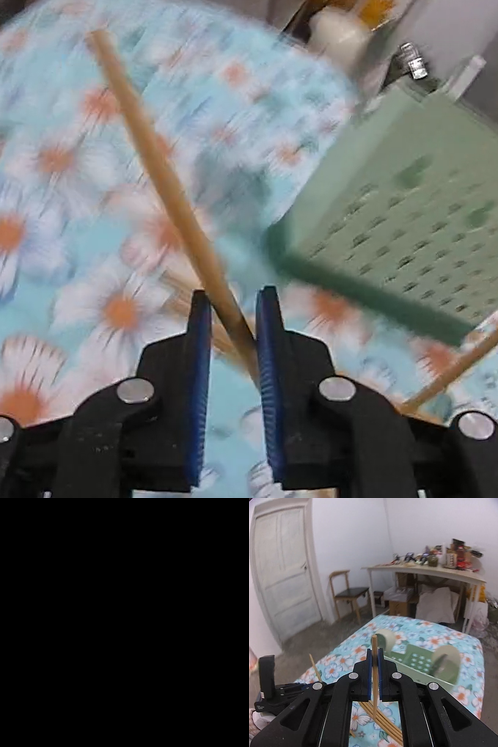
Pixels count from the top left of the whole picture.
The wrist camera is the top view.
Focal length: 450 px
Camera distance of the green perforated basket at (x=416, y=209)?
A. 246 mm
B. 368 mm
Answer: A. 246 mm
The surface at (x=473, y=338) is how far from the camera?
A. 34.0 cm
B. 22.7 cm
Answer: A. 34.0 cm
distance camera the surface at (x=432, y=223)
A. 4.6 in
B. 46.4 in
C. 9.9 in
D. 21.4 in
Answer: C. 9.9 in
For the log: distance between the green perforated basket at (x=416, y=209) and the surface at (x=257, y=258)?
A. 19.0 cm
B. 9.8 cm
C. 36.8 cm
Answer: B. 9.8 cm
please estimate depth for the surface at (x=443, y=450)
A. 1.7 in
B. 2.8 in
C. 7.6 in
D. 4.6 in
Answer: B. 2.8 in
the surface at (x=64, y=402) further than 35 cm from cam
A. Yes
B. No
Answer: B. No
